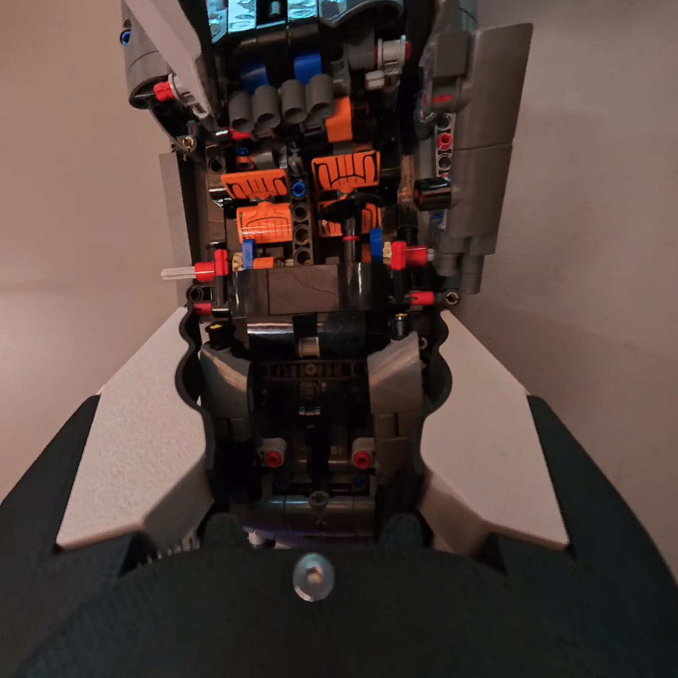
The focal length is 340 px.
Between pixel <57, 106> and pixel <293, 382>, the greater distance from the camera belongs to pixel <57, 106>.
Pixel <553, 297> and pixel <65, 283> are 8.9 in apart.
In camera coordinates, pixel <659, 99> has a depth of 5.8 in.
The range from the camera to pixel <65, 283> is 6.2 in.
